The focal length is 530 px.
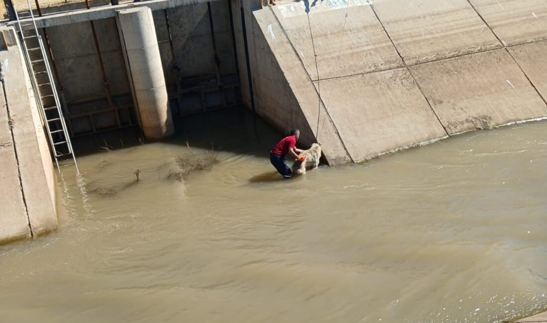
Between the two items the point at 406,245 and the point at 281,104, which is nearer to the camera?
the point at 406,245

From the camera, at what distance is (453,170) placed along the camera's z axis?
1038 centimetres

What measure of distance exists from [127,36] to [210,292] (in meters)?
7.46

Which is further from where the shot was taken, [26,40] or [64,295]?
[26,40]

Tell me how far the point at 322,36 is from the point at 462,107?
12.1 feet

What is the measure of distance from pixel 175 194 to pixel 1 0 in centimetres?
1018

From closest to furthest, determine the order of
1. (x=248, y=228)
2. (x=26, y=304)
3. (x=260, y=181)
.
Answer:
(x=26, y=304) < (x=248, y=228) < (x=260, y=181)

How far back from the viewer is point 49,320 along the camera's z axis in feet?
23.3

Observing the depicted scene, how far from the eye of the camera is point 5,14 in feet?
46.5

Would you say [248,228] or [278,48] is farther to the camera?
[278,48]

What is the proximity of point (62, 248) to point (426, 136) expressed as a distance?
769cm

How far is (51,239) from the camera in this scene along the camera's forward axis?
9.14 metres

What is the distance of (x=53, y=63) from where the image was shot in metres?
13.6

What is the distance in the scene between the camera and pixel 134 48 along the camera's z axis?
12602 millimetres

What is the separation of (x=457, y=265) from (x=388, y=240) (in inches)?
44.9

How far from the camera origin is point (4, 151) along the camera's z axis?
10008 millimetres

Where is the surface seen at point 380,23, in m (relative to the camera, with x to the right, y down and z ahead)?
(2.68, -3.47, 13.40)

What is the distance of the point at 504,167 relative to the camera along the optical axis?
33.8ft

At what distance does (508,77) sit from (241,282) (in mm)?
8969

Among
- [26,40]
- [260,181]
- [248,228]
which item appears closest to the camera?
[248,228]

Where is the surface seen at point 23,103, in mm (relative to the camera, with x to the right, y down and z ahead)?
(-5058, -1170, 10773)

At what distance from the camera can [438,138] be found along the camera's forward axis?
11.8 metres

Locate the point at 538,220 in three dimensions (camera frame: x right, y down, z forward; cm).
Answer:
(416, 93, 838)
